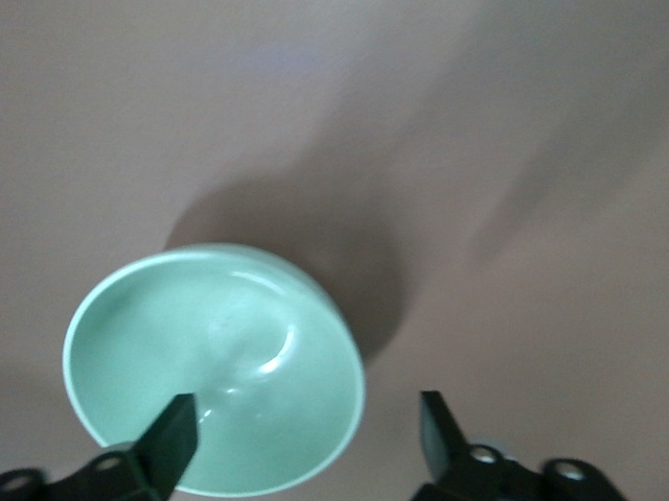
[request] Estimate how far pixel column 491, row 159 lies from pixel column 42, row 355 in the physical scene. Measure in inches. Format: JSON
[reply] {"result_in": 10.9}
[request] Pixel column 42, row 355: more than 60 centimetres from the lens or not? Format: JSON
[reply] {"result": false}
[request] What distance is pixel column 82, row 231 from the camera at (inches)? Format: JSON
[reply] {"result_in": 8.3}
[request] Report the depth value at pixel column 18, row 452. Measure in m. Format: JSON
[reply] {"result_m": 0.267}
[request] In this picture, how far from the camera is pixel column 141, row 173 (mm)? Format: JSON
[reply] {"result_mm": 201}
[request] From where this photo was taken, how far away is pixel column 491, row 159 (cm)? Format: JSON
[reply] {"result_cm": 19.8}
